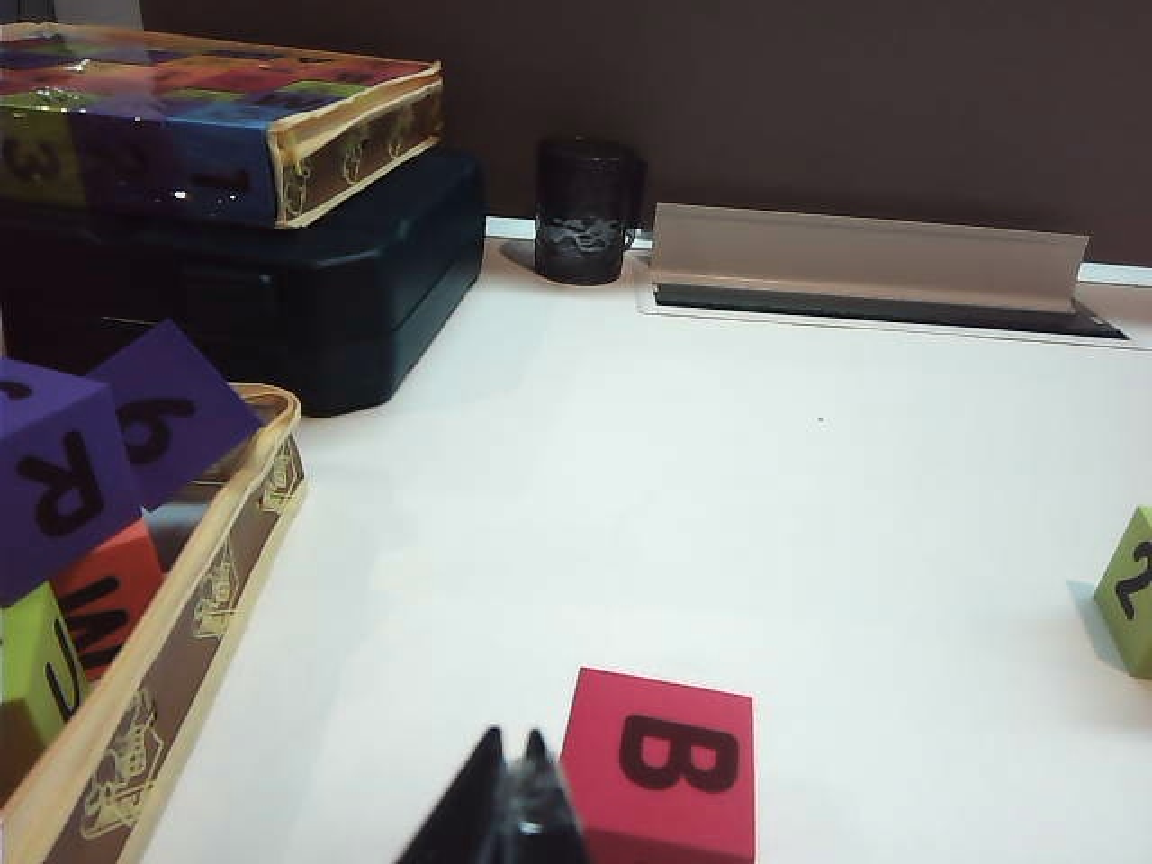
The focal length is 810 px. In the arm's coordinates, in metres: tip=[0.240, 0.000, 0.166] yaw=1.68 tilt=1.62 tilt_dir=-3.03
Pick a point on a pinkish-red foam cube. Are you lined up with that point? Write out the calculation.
Pinkish-red foam cube: pixel (661, 765)
Spot straight below the gripper: below the picture
Gap right in the picture ≈ 0.030 m
Gap up in the picture ≈ 0.083 m
Picture right, in the arm's axes = (cos(yaw), sin(yaw)) = (cos(1.68), sin(1.68)) = (-0.109, 0.994)
Picture up, in the arm's axes = (-sin(yaw), cos(yaw)) = (-0.994, -0.109)
Move = gap right * picture right + gap up * picture up = 0.030 * (-0.109, 0.994) + 0.083 * (-0.994, -0.109) = (-0.086, 0.021) m
Target = tip + move = (0.240, 0.000) + (-0.086, 0.021) = (0.154, 0.021) m
Distance to move = sqrt((-0.086)^2 + 0.021^2) = 0.089 m
Lined up (within 0.02 m)? 0.089 >= 0.02, so no
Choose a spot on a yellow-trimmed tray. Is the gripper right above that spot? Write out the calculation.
Yellow-trimmed tray: pixel (171, 621)
Spot straight below the gripper: below the picture
Gap right in the picture ≈ -0.116 m
Gap up in the picture ≈ 0.128 m
Picture right, in the arm's axes = (cos(yaw), sin(yaw)) = (cos(1.68), sin(1.68)) = (-0.109, 0.994)
Picture up, in the arm's axes = (-sin(yaw), cos(yaw)) = (-0.994, -0.109)
Move = gap right * picture right + gap up * picture up = -0.116 * (-0.109, 0.994) + 0.128 * (-0.994, -0.109) = (-0.115, -0.129) m
Target = tip + move = (0.240, 0.000) + (-0.115, -0.129) = (0.125, -0.129) m
Distance to move = sqrt((-0.115)^2 + (-0.129)^2) = 0.173 m
Lined up (within 0.02 m)? 0.173 >= 0.02, so no
